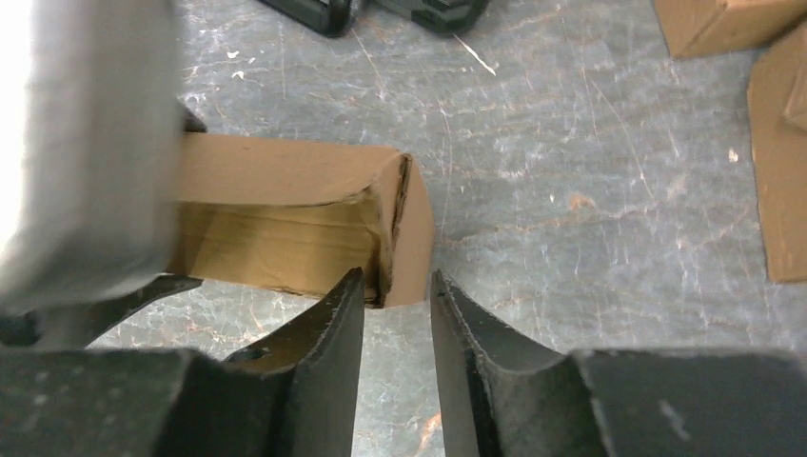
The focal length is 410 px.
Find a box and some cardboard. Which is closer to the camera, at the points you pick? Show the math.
Box: pixel (777, 88), depth ~ 30.1 cm
Cardboard: pixel (273, 228), depth ~ 15.7 cm
Comparison: 15.7 < 30.1
Closer to the camera: cardboard
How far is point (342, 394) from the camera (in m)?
0.096
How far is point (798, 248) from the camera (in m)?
0.278
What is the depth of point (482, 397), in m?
0.059
